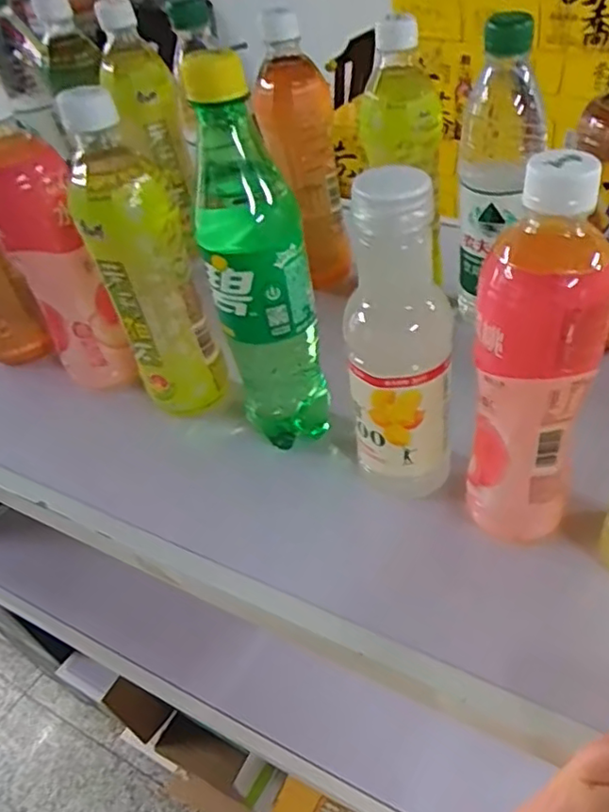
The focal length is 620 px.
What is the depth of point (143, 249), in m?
0.402
